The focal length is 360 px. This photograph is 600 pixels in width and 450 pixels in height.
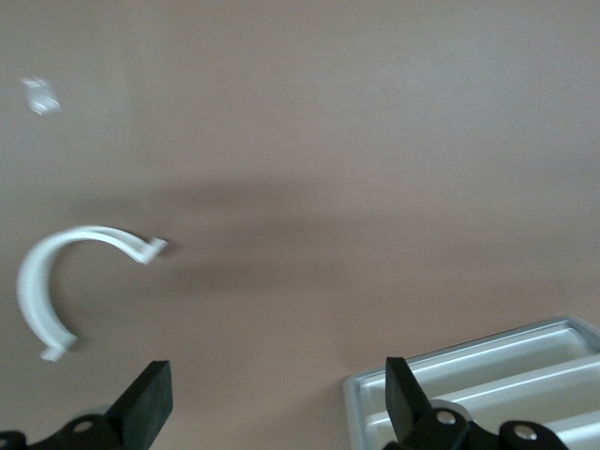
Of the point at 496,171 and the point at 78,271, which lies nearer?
the point at 496,171

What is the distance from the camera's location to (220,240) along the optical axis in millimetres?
415

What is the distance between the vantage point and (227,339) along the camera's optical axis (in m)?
0.446

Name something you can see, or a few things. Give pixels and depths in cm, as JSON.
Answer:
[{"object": "white curved strip", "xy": [34, 286], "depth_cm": 40.7}, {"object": "cabinet", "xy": [488, 383], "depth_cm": 36.9}]

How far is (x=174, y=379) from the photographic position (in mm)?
460

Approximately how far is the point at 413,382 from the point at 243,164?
31.3 centimetres

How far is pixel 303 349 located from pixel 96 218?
28.7cm

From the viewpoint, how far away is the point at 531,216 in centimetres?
40.9

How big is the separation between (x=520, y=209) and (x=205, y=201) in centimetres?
35.4

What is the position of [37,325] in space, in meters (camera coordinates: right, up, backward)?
(-0.301, -0.110, -0.409)

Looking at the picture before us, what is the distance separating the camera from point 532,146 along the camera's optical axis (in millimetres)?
391

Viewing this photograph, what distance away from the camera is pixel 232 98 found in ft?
1.241

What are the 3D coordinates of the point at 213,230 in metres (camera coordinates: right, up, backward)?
(-0.102, -0.001, -0.412)

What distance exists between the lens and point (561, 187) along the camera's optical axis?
0.401 meters

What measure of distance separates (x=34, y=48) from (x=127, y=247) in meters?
0.221

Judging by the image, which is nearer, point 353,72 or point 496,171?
point 353,72

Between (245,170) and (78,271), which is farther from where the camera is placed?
(78,271)

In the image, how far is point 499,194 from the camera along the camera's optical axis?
0.403m
